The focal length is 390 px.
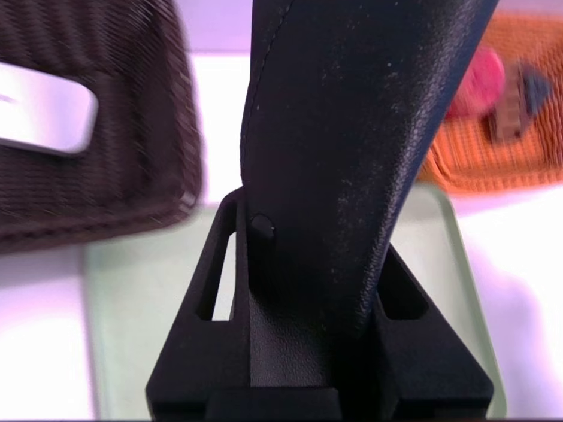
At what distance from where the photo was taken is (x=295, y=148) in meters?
0.077

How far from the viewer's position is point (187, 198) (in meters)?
0.259

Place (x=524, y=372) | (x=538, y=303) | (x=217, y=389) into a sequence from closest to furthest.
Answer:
(x=217, y=389) → (x=524, y=372) → (x=538, y=303)

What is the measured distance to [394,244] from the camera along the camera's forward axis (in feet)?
1.397

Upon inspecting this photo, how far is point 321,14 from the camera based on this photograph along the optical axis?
6.7cm

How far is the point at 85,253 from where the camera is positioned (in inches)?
12.59

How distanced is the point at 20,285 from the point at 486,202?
1.662ft

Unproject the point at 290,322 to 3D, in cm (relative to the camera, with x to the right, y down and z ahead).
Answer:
(0.2, 2.6, 9.0)

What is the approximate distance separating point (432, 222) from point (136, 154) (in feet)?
1.073

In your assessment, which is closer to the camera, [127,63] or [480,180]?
[127,63]

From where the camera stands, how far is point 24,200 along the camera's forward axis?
0.304m

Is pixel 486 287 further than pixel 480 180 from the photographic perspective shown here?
Yes

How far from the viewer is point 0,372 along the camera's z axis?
0.278 metres

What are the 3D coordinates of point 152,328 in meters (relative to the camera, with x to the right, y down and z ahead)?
(-0.110, 0.100, 0.320)

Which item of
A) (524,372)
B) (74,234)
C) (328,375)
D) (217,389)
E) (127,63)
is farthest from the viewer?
(524,372)

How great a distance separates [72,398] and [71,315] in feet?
0.210

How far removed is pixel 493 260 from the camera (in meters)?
0.468

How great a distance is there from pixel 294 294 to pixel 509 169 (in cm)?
50.4

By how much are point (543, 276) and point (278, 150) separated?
526mm

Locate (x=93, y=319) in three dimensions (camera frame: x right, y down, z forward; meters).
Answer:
(-0.156, 0.090, 0.309)

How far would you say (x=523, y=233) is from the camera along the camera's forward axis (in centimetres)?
49.6

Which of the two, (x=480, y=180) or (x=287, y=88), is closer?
(x=287, y=88)

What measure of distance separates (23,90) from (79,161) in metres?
0.069
